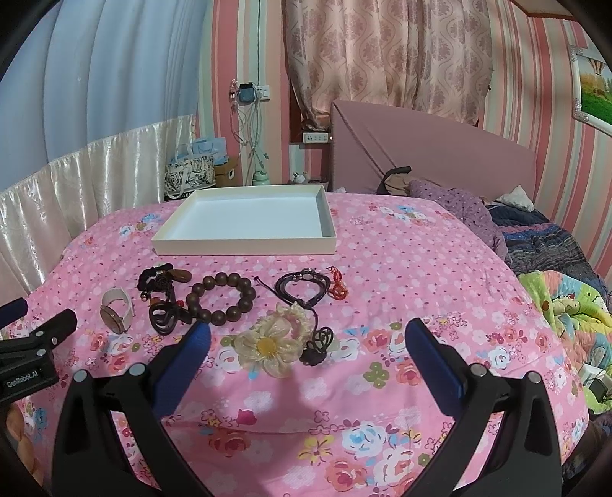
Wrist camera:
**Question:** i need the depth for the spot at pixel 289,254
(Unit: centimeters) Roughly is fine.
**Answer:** 39 centimeters

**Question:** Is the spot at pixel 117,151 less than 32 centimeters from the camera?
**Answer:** No

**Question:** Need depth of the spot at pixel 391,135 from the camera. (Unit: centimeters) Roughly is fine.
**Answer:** 117 centimeters

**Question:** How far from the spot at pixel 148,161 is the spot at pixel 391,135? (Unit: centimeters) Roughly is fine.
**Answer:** 122 centimeters

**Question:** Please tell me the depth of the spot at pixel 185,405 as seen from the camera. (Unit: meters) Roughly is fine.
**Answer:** 0.17 meters

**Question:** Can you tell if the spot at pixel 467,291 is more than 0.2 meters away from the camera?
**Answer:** Yes

